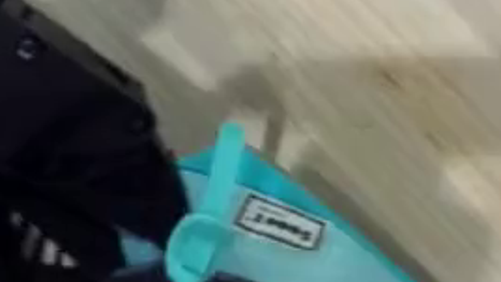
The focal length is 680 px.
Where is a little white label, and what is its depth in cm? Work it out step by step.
Pixel: (268, 217)
Edge pixels: (242, 210), (321, 236)
Size in pixels = sqrt((321 - 242)^2 + (236 - 210)^2) = 83 px
Real size ≈ 3.1 cm
Depth = focal length * real size / size in pixels = 680 * 3.1 / 83 = 25.4 cm
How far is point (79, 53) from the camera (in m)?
0.19
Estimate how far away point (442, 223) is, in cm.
28.9
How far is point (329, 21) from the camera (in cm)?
28.6
